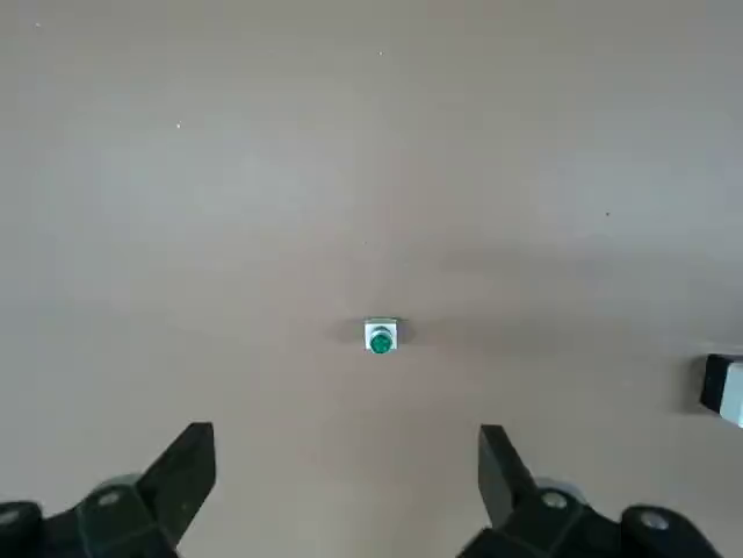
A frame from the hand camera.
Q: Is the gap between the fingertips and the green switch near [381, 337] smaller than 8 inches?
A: No.
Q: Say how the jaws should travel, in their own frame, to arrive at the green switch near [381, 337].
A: 0.4 inches right, 2.3 inches down and 14.6 inches forward.
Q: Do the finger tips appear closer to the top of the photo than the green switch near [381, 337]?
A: No.
